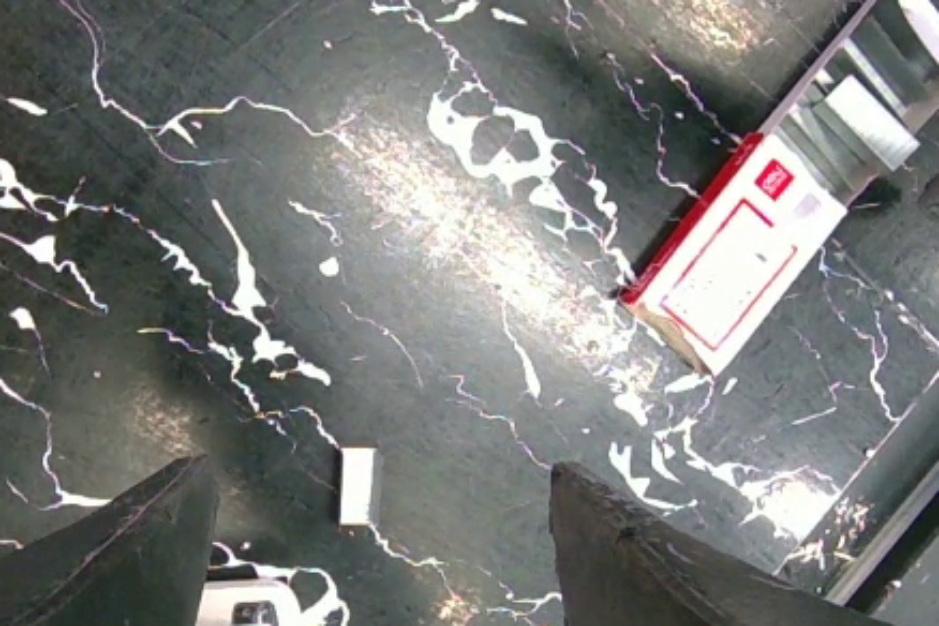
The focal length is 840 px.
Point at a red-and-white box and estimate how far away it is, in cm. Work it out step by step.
Position in the image: (764, 217)
Edge pixels: (668, 339), (805, 166)
Size in the image = sqrt((805 - 668)^2 + (339 - 166)^2) = 221 px
Actual size: about 6.8 cm
Depth = focal length * actual size / size in the image = 840 * 6.8 / 221 = 25.8 cm
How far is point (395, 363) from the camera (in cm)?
26.3
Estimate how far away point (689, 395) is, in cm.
28.2
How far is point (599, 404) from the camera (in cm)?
27.7
